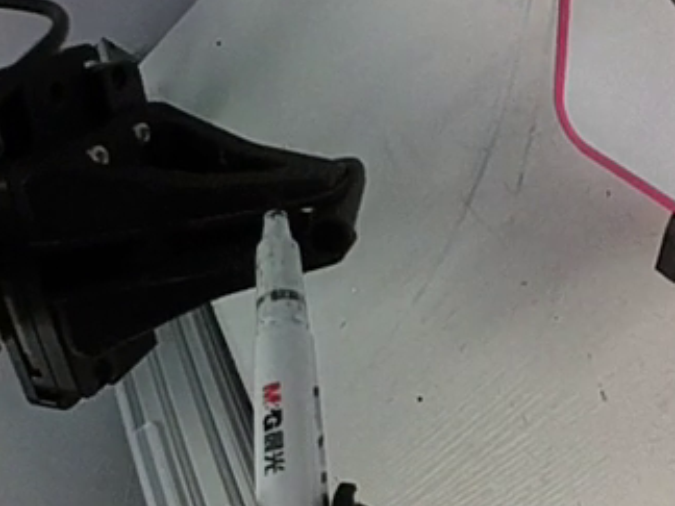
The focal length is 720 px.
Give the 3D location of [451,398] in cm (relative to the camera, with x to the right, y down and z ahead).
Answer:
(6.0, 7.7, 37.3)

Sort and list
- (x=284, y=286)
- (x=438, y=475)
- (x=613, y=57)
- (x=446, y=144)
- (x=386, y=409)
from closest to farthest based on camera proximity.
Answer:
(x=284, y=286) < (x=613, y=57) < (x=438, y=475) < (x=386, y=409) < (x=446, y=144)

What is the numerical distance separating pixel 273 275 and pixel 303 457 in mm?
36

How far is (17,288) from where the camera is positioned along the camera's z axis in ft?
0.603

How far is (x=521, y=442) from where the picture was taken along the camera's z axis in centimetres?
34.1

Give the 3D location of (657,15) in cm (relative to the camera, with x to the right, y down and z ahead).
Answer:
(12.8, -9.0, 25.4)

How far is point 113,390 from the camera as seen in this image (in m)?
0.538

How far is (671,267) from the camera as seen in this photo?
294 mm

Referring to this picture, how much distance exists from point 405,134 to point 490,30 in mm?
86

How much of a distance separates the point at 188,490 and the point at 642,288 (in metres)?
0.304

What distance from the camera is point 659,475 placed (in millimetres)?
296

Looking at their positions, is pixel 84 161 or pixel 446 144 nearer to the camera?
pixel 84 161

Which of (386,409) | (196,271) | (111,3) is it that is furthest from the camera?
(111,3)

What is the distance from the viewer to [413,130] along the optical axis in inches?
17.40

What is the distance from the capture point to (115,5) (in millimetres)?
641

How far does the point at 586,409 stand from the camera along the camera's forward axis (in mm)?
327

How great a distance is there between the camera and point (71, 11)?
629mm

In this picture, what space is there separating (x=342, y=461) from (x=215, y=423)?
102 mm

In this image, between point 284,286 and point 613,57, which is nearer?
point 284,286

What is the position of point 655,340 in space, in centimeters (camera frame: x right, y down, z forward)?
(14.9, 4.3, 31.6)

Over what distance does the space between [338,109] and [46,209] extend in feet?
1.106

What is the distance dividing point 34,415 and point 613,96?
537 mm

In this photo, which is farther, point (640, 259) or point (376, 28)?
point (376, 28)
